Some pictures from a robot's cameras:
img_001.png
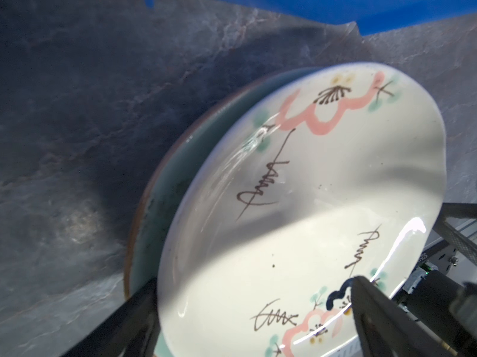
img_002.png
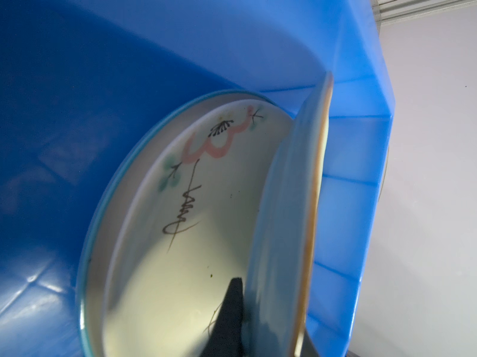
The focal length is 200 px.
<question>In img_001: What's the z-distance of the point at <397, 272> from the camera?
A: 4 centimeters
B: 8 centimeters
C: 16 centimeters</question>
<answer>C</answer>
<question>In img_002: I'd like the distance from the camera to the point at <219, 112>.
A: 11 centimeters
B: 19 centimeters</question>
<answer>A</answer>
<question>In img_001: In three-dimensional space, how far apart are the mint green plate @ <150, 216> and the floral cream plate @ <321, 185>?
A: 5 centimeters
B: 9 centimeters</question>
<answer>B</answer>
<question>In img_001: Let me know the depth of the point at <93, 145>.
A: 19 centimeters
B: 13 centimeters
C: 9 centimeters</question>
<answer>C</answer>
